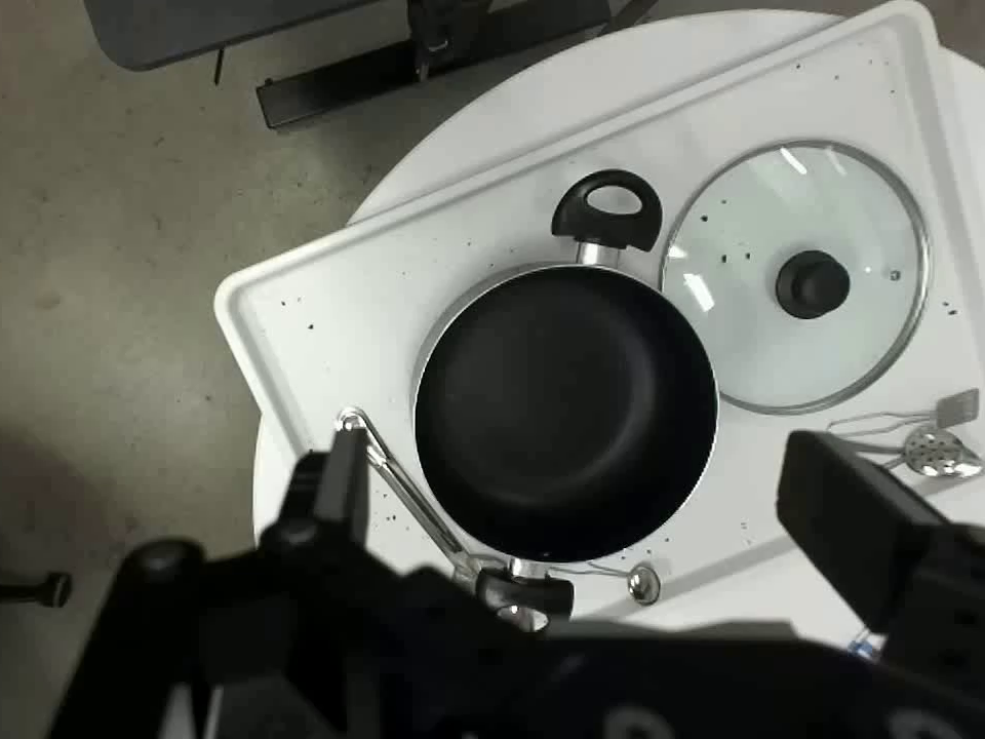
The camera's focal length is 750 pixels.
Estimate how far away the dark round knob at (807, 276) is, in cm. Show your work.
Real size ≈ 5.7 cm
Endpoints: (797, 255), (825, 312)
Apparent size = √((825 − 797)² + (312 − 255)²) = 64 px
Depth = focal length × real size ÷ apparent size = 750 × 5.7 ÷ 64 = 66.8 cm
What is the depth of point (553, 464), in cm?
71.7
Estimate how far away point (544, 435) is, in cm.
71.1
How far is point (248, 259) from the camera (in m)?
1.421
